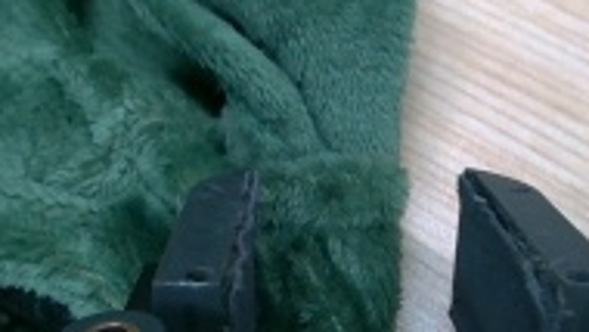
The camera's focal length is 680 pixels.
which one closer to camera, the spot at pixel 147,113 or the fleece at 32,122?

spot at pixel 147,113

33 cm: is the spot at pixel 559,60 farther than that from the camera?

No

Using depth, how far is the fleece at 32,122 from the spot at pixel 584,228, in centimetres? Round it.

10

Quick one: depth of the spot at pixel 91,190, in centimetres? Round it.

10

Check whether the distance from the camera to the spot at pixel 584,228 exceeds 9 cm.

Yes

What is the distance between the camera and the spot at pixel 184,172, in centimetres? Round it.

10

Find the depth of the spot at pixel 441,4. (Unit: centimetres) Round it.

15

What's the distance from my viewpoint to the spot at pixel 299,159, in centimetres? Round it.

10

